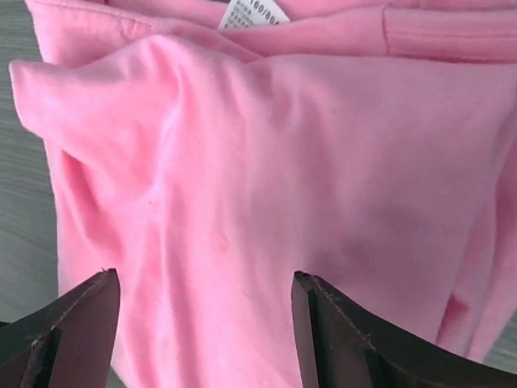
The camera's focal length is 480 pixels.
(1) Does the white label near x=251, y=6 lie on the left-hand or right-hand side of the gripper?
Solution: My answer: right.
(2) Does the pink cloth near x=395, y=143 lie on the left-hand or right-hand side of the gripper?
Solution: My answer: right.
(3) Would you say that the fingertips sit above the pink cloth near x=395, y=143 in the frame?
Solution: No.
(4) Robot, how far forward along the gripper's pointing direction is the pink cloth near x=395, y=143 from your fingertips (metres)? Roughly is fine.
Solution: Close to 0.02 m.
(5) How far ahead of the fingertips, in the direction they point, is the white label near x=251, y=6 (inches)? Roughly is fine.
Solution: About 4 in.
